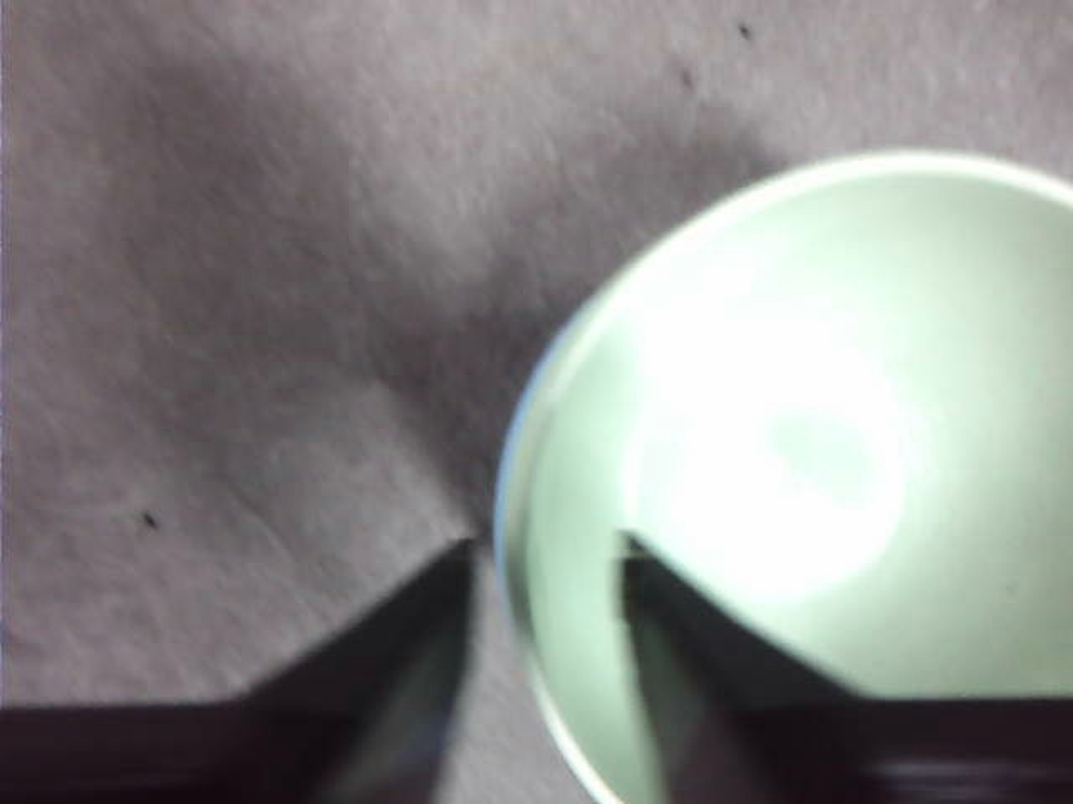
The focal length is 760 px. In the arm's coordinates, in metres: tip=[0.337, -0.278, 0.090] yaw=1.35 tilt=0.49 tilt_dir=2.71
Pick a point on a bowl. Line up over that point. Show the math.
Bowl: pixel (805, 453)
Going straight down, the gripper lands at: (538, 549)
Error right in the picture ≈ 0.078 m
Error up in the picture ≈ 0.022 m
Picture right, in the arm's axes = (cos(yaw), sin(yaw)) = (cos(1.35), sin(1.35)) = (0.219, 0.976)
Picture up, in the arm's axes = (-sin(yaw), cos(yaw)) = (-0.976, 0.219)
Move = error right × picture right + error up × picture up = 0.078 × (0.219, 0.976) + 0.022 × (-0.976, 0.219) = (-0.004, 0.081) m
Goal = tip + move = (0.337, -0.278) + (-0.004, 0.081) = (0.333, -0.197) m
Distance to move = √((-0.004)² + 0.081²) = 0.081 m
Already lined up (within 0.02 m)? 0.081 ≥ 0.02, so no
